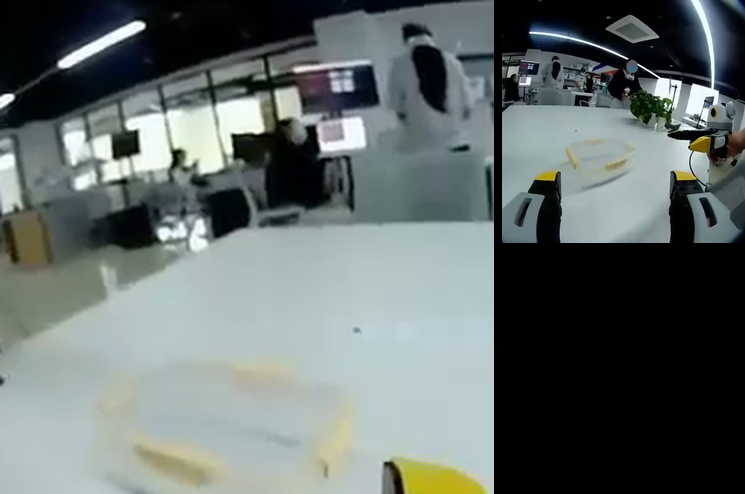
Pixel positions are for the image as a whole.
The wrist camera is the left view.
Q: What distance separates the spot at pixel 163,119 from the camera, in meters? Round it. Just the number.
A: 5.48
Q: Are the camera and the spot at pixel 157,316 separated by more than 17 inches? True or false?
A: true
